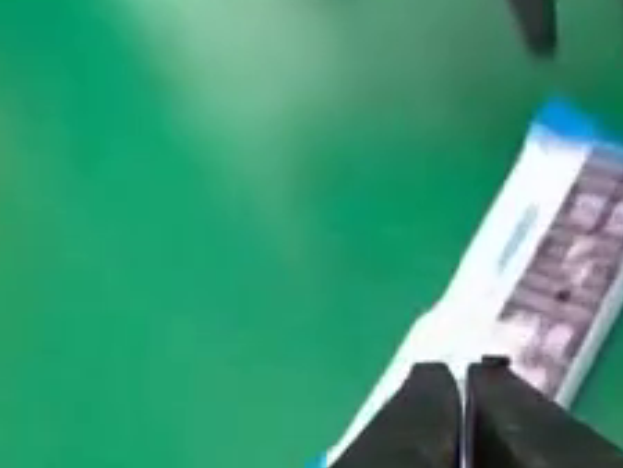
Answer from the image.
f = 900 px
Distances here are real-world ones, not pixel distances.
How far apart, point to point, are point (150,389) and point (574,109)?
Just about 9.4 cm.

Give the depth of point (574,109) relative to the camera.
Approximately 16.9 cm.

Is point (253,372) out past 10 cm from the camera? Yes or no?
Yes.

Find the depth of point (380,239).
It's roughly 16.3 cm from the lens.

